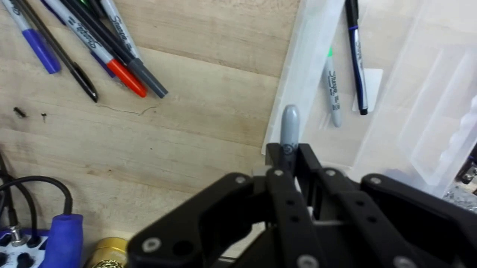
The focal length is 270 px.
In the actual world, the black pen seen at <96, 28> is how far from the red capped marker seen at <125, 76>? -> 0.054 m or so.
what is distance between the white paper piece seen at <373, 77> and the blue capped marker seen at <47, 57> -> Somewhere around 0.361 m.
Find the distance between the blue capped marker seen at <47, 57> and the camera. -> I'd say 0.298 m.
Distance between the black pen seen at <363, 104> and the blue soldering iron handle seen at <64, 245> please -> The distance is about 0.387 m.
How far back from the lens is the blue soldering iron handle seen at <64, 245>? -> I'd say 0.324 m.
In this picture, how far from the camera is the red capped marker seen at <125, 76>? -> About 0.298 m from the camera.
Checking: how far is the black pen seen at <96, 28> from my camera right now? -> Around 0.279 m.
